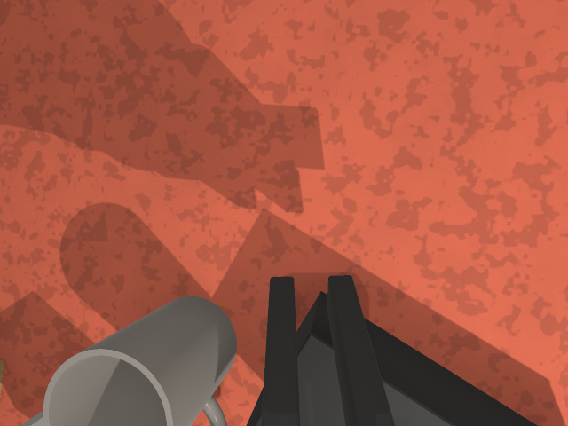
Along the camera's viewing axis, the mug at (166, 353) is 6.6 in out.
The z-distance from the camera to point (116, 304) is 10.0 in.
The depth at point (551, 304) is 8.0 in.
Relative to the camera, point (193, 239) sits at a depth of 9.5 in.
In camera coordinates, point (248, 221) has a depth of 9.2 in.
The distance from the camera to point (548, 368) comes out to 8.0 in.
Seen from the camera, point (438, 35) lies at a depth of 8.3 in.
